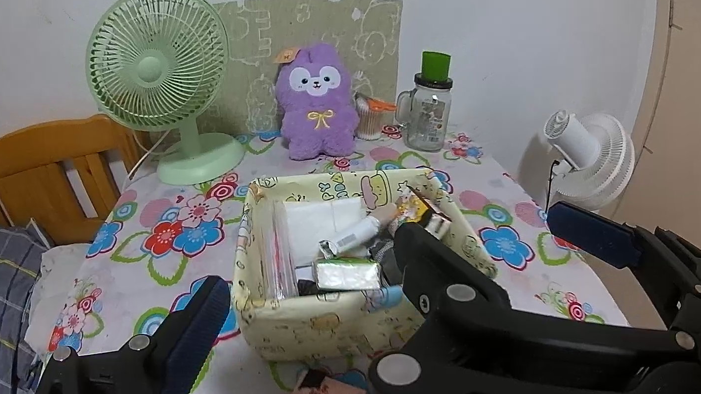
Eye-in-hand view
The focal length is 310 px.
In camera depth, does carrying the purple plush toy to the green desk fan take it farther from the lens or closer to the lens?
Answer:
closer
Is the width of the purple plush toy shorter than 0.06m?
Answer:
nope
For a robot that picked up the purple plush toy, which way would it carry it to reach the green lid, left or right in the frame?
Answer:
right
